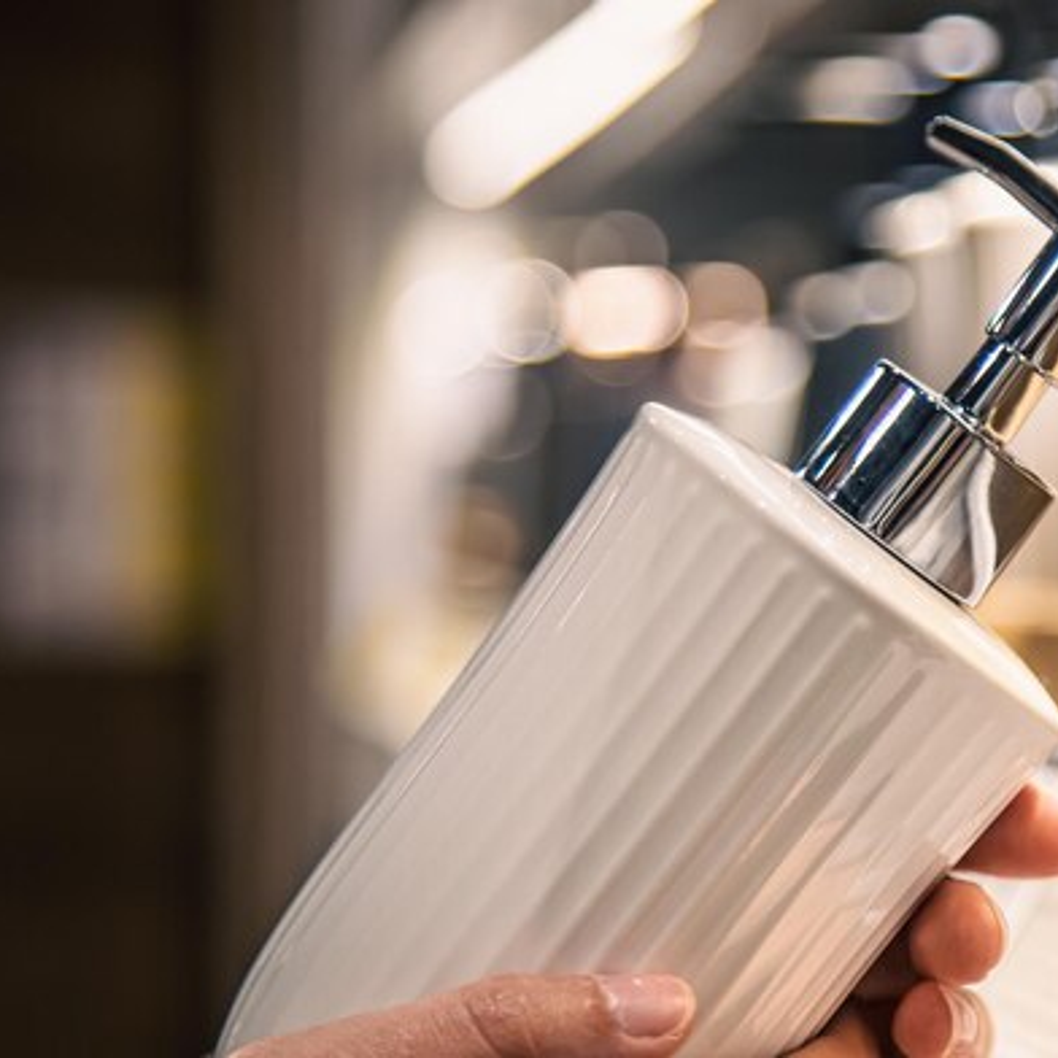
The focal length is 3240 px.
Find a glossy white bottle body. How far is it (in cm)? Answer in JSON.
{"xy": [673, 765], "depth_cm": 46.4}
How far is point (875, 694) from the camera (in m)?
0.454
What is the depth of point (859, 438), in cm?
49.1
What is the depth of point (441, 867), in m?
0.480
